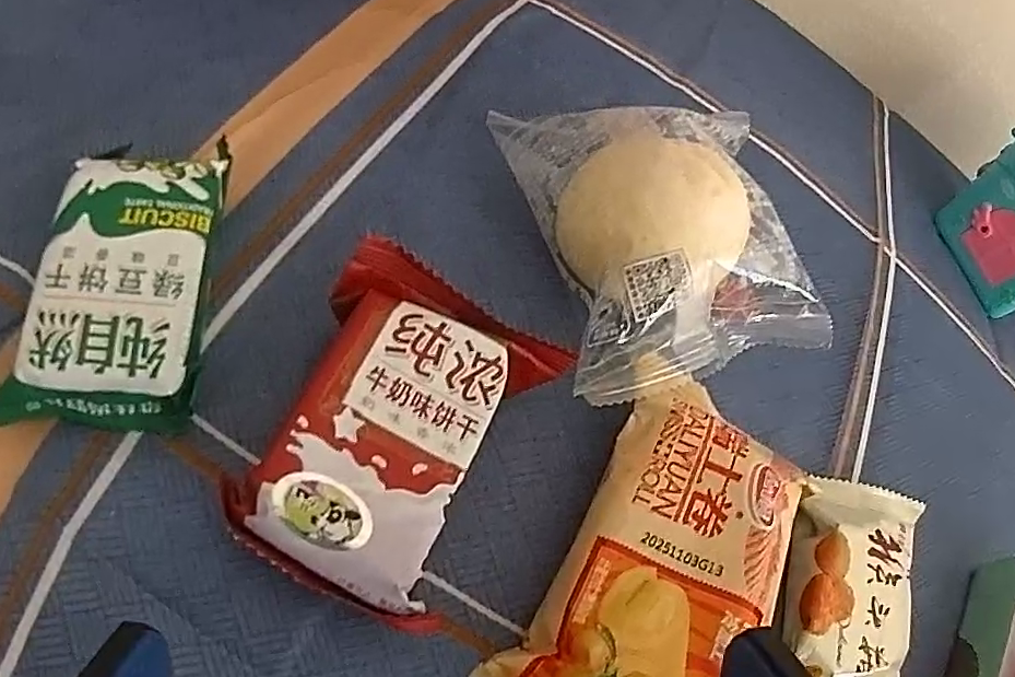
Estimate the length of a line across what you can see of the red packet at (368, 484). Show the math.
Real size ≈ 7.6 cm
Edges: (313, 586), (470, 300)
Size in the image = √((470 - 313)² + (586 - 300)²) = 326 px
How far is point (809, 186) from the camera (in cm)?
25.5
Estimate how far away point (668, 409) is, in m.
0.169
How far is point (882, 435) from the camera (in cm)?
22.0
